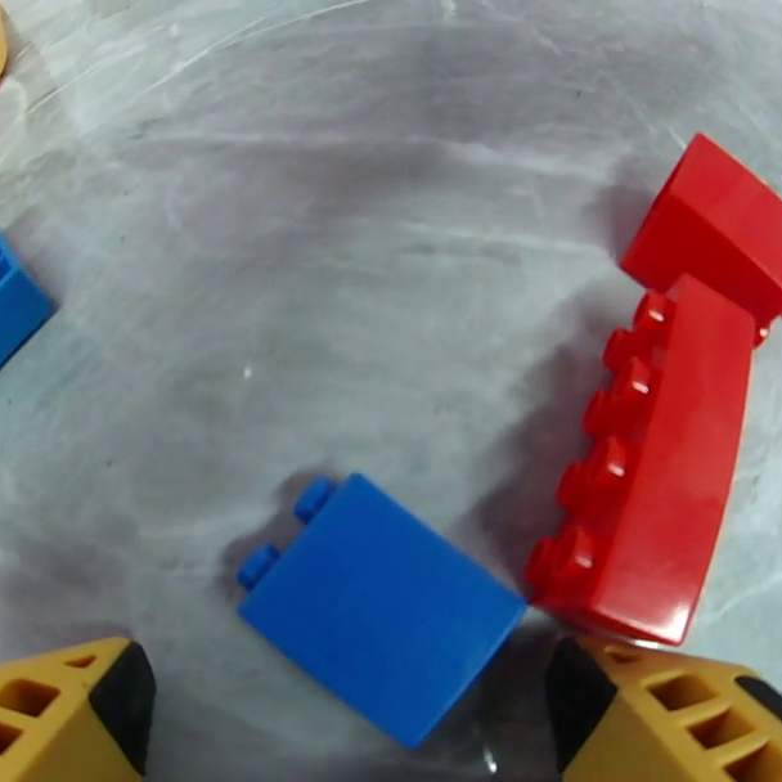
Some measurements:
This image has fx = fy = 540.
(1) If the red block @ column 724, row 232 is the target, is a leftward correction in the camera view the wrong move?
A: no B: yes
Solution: B
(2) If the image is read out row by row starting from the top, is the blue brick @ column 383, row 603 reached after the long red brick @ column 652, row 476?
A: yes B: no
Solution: A
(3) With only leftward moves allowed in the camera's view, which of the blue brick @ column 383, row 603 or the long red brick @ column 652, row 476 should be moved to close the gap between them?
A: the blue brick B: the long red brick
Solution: B
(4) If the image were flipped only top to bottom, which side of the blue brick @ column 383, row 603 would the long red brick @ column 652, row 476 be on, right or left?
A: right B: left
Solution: A
